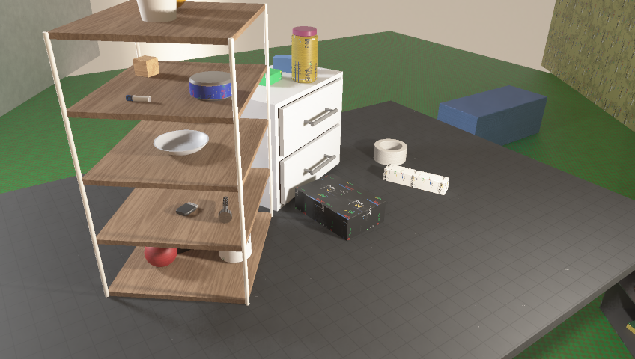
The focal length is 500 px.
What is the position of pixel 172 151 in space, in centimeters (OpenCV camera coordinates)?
(-28.5, -5.5, 98.2)

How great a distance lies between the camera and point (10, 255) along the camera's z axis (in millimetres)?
1165

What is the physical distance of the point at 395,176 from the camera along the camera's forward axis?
59.21 inches

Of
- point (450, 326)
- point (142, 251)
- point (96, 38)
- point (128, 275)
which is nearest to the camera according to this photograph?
point (96, 38)

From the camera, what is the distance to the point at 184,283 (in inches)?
42.15

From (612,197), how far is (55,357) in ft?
4.838

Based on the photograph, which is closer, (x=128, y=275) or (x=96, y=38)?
(x=96, y=38)

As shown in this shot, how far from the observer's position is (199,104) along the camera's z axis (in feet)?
2.950

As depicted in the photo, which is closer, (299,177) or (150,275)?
(150,275)

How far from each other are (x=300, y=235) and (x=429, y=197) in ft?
1.371

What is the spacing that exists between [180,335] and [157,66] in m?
0.552

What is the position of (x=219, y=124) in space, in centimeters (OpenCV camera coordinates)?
(-22.9, -12.9, 116.9)

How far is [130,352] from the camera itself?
3.003ft

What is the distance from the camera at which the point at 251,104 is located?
1.251 m

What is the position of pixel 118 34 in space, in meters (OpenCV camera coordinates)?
(-0.314, -0.229, 0.787)

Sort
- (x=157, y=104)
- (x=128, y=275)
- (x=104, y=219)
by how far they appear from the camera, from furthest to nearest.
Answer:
(x=104, y=219)
(x=128, y=275)
(x=157, y=104)

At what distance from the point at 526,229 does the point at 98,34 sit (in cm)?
108.9

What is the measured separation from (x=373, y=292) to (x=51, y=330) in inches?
25.38

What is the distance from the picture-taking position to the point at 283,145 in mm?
1278

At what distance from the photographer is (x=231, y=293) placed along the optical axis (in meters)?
1.046

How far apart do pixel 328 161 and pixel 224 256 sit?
0.460 metres

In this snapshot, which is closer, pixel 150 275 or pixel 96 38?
pixel 96 38

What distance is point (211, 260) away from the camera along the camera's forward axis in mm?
1143
